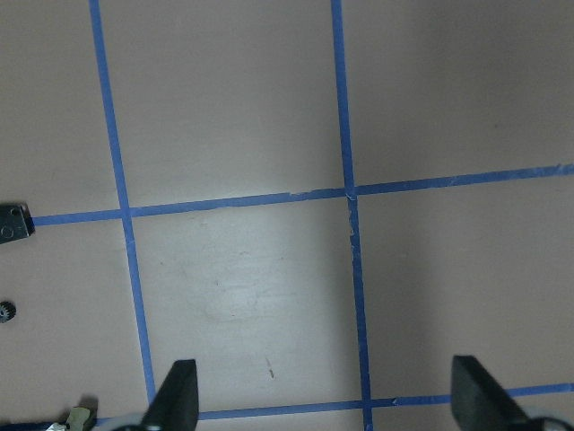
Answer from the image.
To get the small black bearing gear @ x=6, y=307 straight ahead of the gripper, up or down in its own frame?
down

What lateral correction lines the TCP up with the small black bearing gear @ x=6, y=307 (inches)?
left 12.9 in

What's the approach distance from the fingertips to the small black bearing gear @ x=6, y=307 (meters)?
approx. 0.289 m

